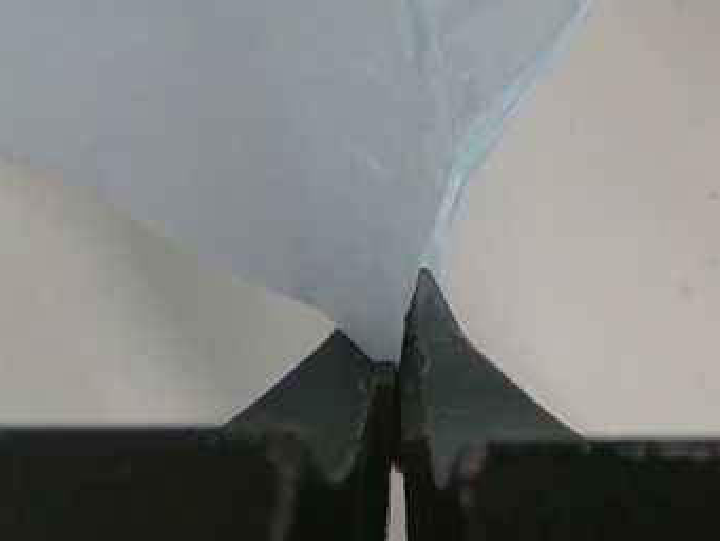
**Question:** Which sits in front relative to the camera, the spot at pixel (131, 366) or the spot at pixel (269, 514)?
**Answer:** The spot at pixel (269, 514)

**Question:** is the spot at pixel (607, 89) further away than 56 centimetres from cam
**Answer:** No

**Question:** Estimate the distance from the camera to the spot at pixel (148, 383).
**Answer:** 37.0 centimetres

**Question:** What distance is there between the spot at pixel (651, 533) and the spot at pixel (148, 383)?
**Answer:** 35.5 centimetres

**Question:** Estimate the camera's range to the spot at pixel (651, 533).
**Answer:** 3.2 centimetres

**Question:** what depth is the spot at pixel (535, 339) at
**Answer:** 33.6 centimetres

